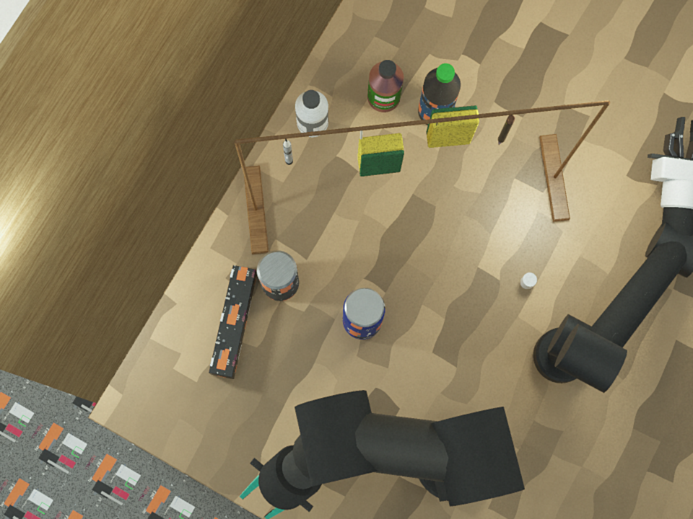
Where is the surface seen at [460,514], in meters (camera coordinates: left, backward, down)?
(-0.192, -1.800, 0.430)

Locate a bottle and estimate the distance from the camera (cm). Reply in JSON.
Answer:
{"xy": [312, 112], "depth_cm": 183.7}

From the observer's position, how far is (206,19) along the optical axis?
2003mm

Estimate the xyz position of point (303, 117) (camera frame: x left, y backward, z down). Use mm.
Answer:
(74, -1850, -246)

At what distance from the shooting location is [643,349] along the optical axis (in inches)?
73.30

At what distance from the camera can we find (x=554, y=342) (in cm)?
168.7

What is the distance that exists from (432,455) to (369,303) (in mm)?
376

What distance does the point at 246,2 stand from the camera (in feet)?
7.137

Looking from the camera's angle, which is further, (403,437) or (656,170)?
(656,170)

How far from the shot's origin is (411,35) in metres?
1.979

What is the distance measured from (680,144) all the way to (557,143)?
0.701 ft

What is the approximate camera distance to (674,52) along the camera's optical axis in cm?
197.8

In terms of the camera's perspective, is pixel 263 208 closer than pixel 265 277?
No

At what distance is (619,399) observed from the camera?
1.843 m

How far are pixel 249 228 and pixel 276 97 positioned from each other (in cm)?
102.2

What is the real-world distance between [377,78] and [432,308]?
41.1cm

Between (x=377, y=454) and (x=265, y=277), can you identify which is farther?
(x=265, y=277)

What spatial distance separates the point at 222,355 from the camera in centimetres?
181.5
